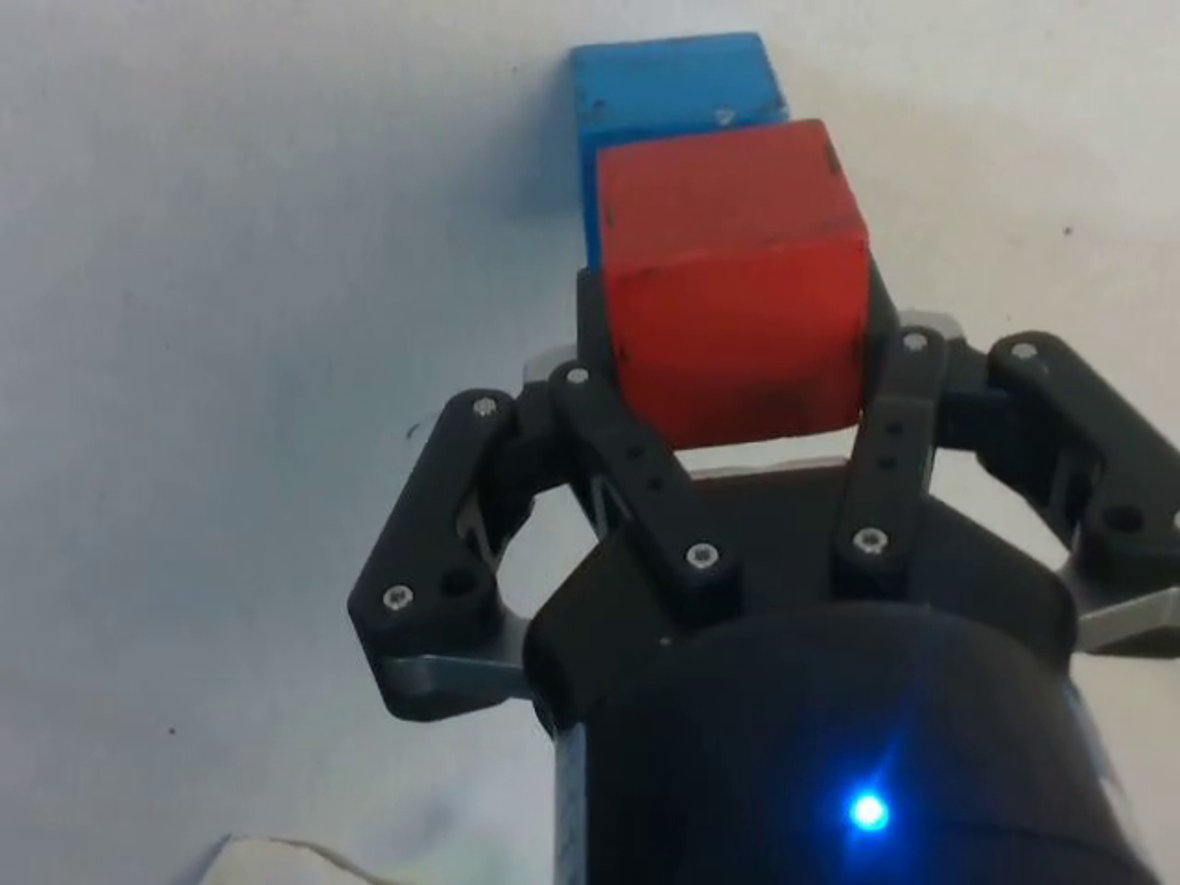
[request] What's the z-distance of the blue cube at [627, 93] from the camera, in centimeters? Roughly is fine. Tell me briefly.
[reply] 28 centimetres or so.
